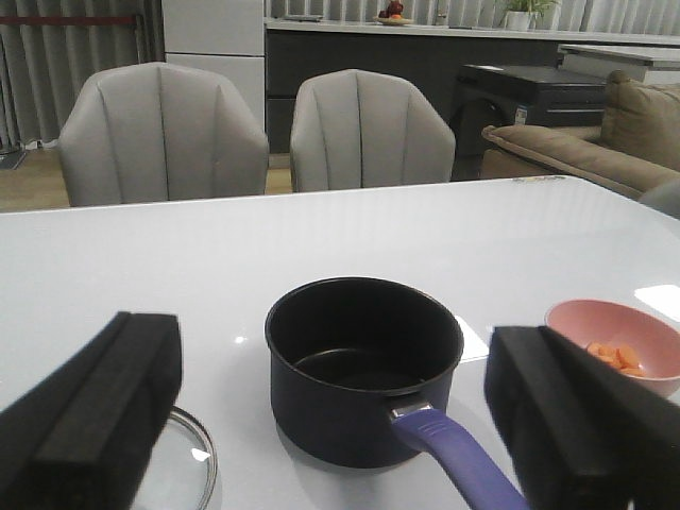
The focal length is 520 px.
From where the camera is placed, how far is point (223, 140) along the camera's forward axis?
4.354ft

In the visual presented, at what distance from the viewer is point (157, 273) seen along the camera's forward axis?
27.01 inches

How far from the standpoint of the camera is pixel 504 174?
75.28 inches

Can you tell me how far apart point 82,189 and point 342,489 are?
1039 millimetres

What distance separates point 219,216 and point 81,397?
80.7 centimetres

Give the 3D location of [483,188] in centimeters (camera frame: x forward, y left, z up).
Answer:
(108.4, -29.7, 8.9)

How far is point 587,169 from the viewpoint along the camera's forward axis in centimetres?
160.3

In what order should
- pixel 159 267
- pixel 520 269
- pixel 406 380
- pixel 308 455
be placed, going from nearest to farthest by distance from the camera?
pixel 308 455 < pixel 406 380 < pixel 159 267 < pixel 520 269

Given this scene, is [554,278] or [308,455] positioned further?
[554,278]

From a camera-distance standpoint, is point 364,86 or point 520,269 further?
point 364,86

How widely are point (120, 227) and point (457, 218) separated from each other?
1.827 feet

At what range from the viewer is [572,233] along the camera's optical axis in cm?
89.1

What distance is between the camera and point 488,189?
42.44 inches

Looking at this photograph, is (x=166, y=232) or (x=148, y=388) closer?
(x=148, y=388)

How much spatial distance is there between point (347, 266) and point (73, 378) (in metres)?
0.652

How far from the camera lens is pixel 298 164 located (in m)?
1.321

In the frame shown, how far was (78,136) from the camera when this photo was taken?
3.857ft

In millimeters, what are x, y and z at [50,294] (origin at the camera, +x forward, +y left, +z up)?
(623, 345, -75)

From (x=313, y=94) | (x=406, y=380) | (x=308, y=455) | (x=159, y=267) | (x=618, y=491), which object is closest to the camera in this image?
(x=618, y=491)

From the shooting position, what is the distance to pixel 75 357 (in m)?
0.094

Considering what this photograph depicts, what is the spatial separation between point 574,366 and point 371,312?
432 mm

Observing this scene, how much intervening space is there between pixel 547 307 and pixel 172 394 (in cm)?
63.6

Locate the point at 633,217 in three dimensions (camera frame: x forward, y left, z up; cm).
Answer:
(97.6, -54.4, 2.6)
